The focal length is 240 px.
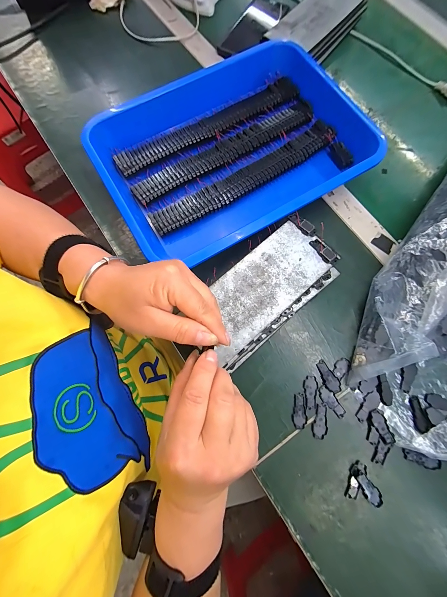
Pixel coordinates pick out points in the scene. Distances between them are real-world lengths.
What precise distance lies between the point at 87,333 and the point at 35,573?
16.0cm

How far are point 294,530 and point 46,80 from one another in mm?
739

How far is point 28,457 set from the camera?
0.174 m

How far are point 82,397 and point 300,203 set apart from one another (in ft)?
1.041

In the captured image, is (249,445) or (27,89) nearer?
(249,445)

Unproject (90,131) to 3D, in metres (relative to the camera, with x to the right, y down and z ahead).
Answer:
(-0.184, -0.231, 0.334)

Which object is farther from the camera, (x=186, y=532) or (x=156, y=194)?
(x=156, y=194)

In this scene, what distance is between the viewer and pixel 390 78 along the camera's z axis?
0.435 metres

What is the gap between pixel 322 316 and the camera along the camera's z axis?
0.316m

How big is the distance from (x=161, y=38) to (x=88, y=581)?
2.372 feet

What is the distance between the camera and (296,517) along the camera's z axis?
264 mm

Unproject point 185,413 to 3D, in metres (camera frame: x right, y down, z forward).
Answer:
(-0.026, 0.079, 0.167)

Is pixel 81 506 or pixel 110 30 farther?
pixel 110 30

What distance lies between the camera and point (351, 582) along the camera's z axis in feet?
0.831

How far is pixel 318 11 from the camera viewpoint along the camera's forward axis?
40.1 centimetres

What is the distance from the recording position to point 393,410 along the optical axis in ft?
0.958

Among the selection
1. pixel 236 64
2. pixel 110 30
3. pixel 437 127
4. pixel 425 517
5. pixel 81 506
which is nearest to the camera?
pixel 81 506

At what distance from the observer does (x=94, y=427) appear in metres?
0.209

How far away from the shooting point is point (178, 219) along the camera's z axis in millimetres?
333

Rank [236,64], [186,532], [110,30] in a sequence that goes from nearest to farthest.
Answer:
[186,532]
[236,64]
[110,30]

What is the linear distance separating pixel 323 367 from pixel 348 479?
0.123 metres

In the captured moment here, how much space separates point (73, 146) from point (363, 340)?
50.8 centimetres

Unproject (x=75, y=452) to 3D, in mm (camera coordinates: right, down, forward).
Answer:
(-118, 123, 194)
